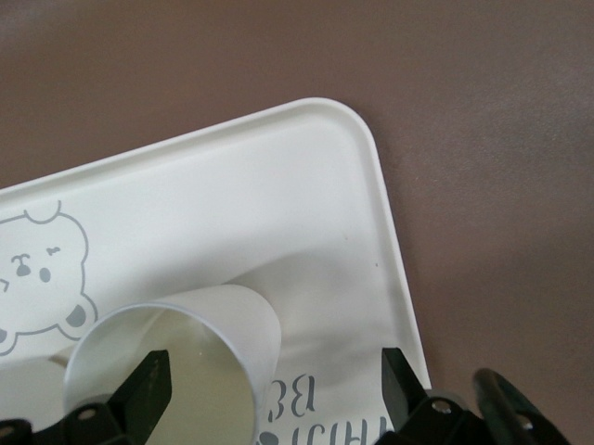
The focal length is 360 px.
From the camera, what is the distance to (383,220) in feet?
0.613

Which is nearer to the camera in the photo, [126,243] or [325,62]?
[325,62]

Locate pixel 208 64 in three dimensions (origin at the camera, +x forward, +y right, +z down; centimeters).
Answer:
(20.8, -5.3, -9.3)

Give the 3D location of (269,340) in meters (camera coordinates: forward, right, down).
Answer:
(0.175, -0.014, 0.057)

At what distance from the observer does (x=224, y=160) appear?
20.6 centimetres

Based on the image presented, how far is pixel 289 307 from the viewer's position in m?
0.203

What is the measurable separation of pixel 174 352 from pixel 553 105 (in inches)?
9.28

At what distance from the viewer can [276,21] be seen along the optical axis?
0.657 feet

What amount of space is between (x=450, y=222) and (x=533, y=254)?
0.044 m

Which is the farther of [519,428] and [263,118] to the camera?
[263,118]

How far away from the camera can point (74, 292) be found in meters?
0.227

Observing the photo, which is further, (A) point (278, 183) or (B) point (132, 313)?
(A) point (278, 183)

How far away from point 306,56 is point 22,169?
7.73 inches

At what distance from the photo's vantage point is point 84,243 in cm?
22.4

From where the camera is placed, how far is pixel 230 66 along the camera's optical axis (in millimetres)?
206

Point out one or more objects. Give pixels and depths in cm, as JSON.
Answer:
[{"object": "tray", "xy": [278, 185], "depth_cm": 20.1}]

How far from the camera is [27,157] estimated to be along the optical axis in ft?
0.759

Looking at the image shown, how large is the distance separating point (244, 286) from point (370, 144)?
0.105 metres
